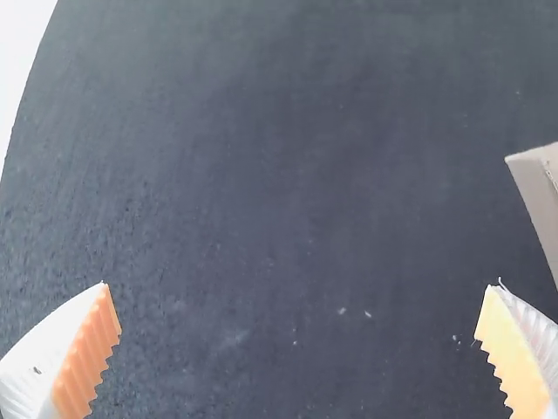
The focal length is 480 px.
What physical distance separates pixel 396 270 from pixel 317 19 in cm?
27.3

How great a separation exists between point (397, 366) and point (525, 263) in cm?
12.0

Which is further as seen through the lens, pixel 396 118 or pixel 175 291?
pixel 396 118

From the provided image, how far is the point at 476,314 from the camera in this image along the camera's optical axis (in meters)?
0.294

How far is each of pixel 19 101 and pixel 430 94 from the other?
0.426 meters

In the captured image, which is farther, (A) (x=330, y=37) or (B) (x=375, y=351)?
(A) (x=330, y=37)

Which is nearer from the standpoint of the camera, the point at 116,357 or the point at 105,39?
the point at 116,357

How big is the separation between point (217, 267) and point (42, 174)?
0.197 meters

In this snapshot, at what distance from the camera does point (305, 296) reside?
1.009 ft

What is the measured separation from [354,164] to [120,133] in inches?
7.91

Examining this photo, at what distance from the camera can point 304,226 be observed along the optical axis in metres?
0.333

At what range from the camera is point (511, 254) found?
1.028ft

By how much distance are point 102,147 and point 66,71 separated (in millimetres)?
142

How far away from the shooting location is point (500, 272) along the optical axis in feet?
1.008

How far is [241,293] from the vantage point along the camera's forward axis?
0.311m

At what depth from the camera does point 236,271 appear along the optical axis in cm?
31.9

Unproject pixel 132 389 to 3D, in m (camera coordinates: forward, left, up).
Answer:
(0.279, 0.110, -0.112)

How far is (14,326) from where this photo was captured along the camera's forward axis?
0.302 m

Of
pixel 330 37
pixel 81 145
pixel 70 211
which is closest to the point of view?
pixel 70 211

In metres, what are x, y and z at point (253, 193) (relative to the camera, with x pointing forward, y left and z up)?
(0.348, 0.034, 0.018)

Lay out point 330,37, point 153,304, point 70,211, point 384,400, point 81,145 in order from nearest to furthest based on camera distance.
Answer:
point 384,400 < point 153,304 < point 70,211 < point 81,145 < point 330,37

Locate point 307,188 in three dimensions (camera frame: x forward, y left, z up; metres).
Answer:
(0.348, -0.005, 0.022)

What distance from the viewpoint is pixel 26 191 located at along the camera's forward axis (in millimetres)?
365
